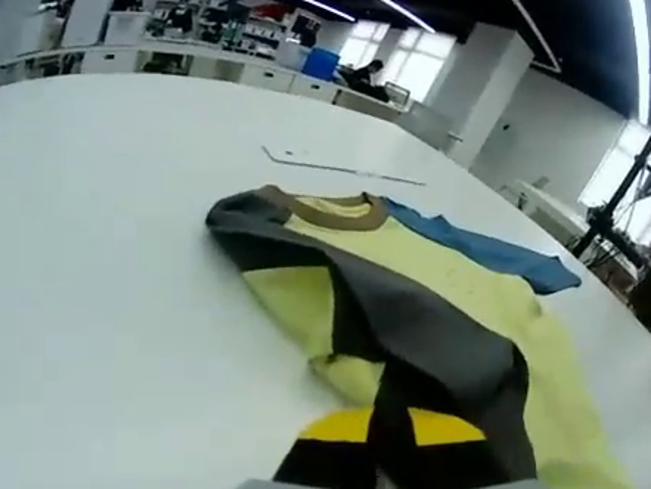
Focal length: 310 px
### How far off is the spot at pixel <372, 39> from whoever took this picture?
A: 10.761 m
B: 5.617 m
B

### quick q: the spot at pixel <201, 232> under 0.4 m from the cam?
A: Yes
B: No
A

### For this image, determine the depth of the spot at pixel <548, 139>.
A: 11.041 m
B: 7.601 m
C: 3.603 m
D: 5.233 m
C

